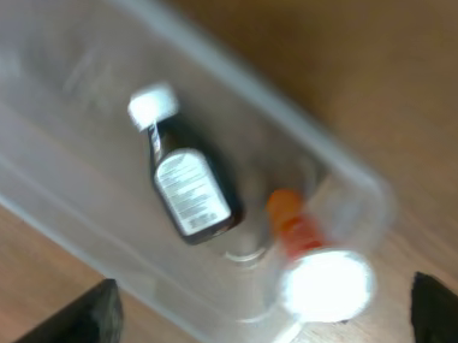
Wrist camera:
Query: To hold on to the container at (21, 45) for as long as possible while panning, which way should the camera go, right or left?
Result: Left.
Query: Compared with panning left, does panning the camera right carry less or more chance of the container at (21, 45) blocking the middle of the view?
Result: Less.
